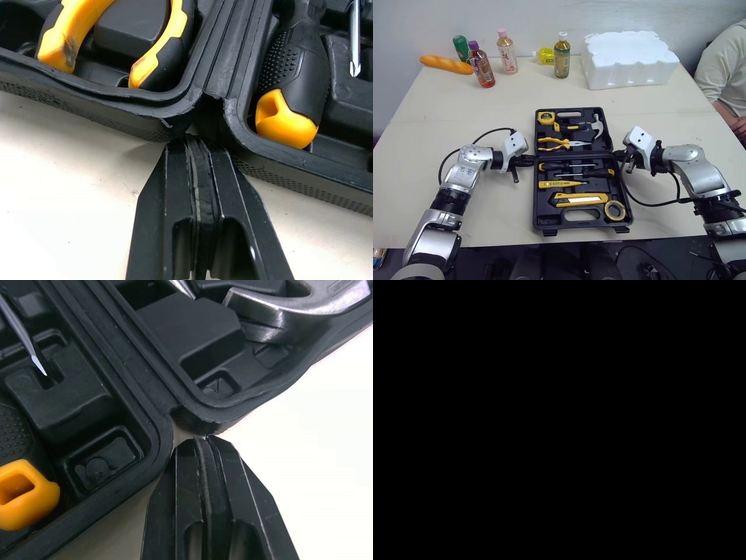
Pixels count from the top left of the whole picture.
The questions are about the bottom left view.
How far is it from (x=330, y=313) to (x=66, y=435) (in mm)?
135

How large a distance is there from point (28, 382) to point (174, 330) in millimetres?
66

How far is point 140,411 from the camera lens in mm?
89

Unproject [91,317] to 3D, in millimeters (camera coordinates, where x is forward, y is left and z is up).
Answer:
(101, 42, 45)

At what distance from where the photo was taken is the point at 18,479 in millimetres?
73

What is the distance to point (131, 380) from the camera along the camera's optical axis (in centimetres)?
9.2

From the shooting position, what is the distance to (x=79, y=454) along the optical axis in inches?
3.83

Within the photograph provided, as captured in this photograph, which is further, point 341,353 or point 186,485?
point 341,353

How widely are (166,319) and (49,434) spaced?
0.071 metres

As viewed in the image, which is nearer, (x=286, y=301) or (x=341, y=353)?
(x=286, y=301)

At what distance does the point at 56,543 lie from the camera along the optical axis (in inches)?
2.63

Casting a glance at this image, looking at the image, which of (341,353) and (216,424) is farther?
(341,353)

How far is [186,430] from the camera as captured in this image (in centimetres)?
10.2

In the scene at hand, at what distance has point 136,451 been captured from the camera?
99 millimetres

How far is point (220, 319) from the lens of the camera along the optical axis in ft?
0.363

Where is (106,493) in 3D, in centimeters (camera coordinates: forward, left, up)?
(7.3, 2.6, -2.3)

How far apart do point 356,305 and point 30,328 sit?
6.41 inches
